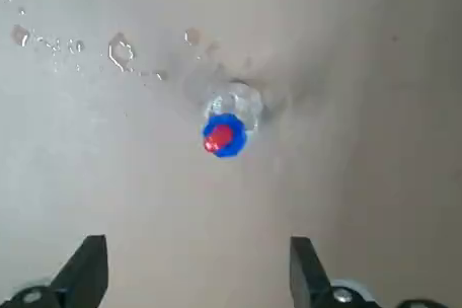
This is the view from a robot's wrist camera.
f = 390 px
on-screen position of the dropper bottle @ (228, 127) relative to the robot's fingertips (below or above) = above
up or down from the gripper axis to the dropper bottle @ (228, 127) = up
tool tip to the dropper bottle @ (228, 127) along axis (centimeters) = 16.0
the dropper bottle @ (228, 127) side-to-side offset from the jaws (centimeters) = right by 1.3
